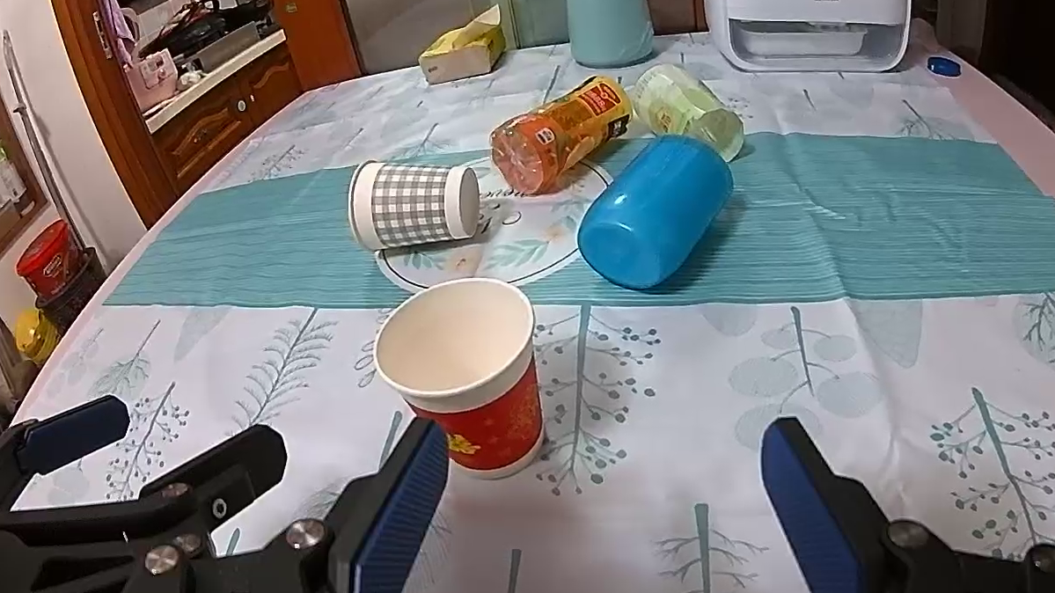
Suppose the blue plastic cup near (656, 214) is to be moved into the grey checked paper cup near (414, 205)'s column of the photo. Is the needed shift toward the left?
yes
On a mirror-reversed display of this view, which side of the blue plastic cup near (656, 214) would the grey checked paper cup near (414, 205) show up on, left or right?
right
